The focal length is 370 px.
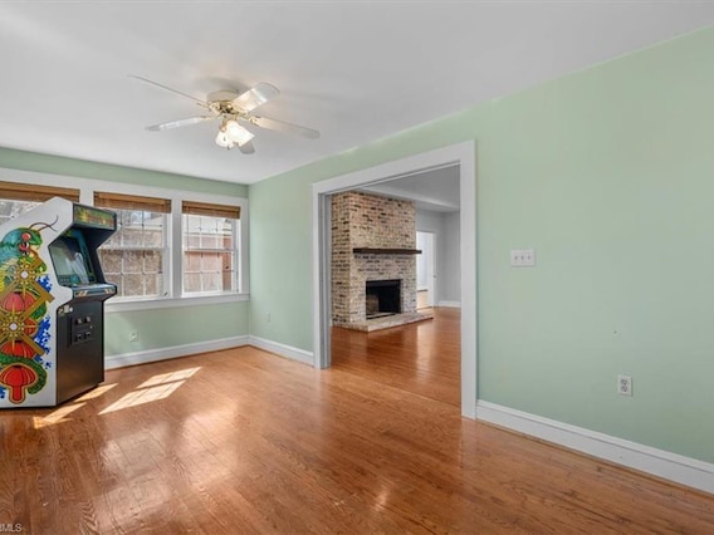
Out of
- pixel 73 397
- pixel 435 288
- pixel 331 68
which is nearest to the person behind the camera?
pixel 331 68

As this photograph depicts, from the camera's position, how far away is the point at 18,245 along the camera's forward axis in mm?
3197

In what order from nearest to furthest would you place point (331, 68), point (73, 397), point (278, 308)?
point (331, 68), point (73, 397), point (278, 308)

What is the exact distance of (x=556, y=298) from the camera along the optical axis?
95.6 inches

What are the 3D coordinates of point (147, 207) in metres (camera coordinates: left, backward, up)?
(2.57, -4.71, 0.73)

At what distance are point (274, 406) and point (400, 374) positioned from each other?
1.45m

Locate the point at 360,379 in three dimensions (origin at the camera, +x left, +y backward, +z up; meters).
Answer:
(-0.04, -3.91, -1.17)

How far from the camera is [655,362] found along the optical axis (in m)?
2.04

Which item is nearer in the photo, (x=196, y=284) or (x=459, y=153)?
(x=459, y=153)

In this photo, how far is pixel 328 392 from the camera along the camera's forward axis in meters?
3.53

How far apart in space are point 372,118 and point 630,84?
175 cm

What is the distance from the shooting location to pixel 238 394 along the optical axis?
350cm

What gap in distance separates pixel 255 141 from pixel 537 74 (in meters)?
2.49

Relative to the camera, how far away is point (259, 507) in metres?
1.87

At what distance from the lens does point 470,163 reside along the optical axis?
111 inches

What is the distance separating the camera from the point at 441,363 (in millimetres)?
4448

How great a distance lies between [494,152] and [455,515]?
230 centimetres

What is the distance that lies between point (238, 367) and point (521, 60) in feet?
13.2

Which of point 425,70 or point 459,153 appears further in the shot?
point 459,153

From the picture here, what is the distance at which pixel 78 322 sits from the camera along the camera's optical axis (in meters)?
3.53

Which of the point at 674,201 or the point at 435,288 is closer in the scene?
the point at 674,201

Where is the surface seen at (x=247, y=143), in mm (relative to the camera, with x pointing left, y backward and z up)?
(794, -2755, 900)

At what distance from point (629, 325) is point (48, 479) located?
342cm
